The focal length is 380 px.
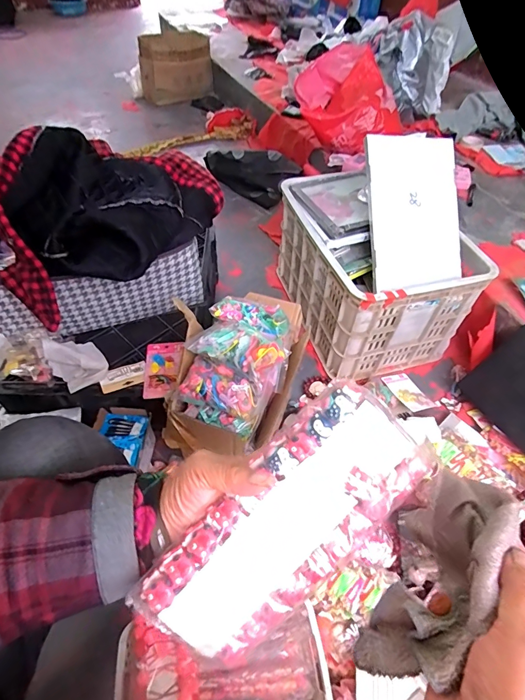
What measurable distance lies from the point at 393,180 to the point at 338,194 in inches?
6.73

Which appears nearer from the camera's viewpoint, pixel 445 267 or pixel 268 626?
pixel 268 626

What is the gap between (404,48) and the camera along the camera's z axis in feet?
4.775

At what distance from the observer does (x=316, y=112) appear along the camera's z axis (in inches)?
50.74

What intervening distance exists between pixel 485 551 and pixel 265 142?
1852mm

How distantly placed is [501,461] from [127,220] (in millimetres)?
927

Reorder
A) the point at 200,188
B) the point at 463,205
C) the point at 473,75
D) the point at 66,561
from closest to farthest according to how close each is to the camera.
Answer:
the point at 66,561
the point at 200,188
the point at 463,205
the point at 473,75

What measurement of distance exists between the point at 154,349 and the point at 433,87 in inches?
61.63

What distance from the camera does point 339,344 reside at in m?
0.924

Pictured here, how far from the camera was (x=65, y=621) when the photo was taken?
2.148 feet

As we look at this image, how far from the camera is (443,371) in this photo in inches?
41.26

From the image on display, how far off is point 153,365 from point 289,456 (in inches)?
21.93

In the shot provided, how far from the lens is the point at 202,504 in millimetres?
277

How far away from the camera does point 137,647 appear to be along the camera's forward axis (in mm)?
549

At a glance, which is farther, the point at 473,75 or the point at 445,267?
the point at 473,75

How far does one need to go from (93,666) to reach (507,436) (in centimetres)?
93.3

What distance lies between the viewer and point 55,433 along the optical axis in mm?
370

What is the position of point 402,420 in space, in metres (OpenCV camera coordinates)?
(0.334, 0.168, 0.917)

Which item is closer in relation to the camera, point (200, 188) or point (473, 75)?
point (200, 188)

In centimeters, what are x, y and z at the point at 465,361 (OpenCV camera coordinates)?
(53.4, 2.9, 101.1)

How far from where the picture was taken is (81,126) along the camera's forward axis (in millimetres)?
1932

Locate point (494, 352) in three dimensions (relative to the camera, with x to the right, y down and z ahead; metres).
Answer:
(0.555, 0.007, 0.919)

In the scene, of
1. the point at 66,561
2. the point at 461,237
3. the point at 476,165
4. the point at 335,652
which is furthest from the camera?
the point at 476,165
